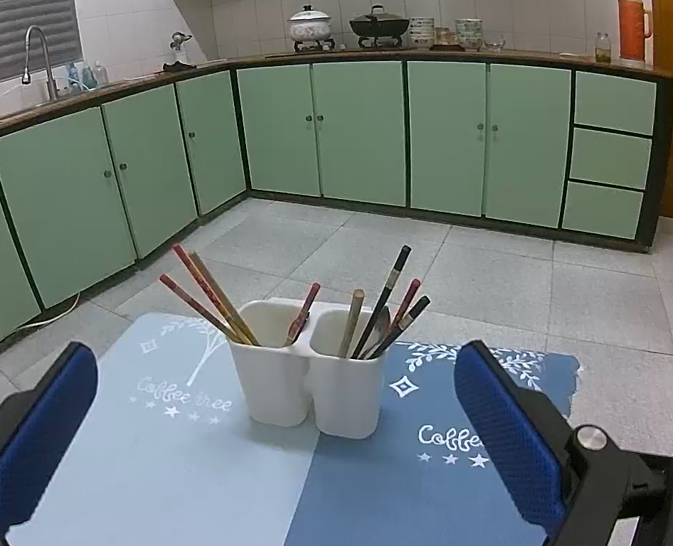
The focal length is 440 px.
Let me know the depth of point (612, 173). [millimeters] About 1532 mm.
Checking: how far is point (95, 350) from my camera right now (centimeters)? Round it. About 132 cm from the camera.
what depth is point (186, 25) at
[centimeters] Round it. Roughly 232 cm.
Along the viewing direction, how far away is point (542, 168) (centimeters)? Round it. The depth is 167 cm.
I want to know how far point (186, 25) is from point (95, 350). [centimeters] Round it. They're about 211 cm apart.
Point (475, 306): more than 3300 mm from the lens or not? Nope
